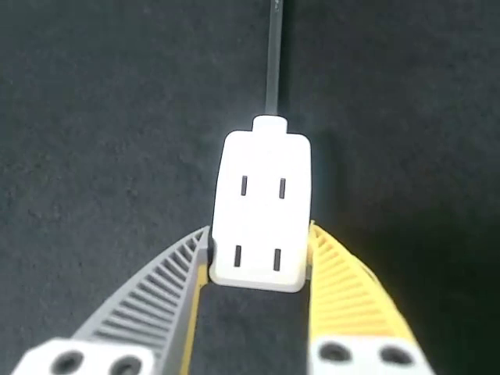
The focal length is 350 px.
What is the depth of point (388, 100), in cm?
11.2
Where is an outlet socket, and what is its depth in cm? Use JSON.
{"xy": [261, 206], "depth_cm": 10.1}
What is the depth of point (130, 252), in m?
0.135
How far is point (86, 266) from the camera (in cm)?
13.9
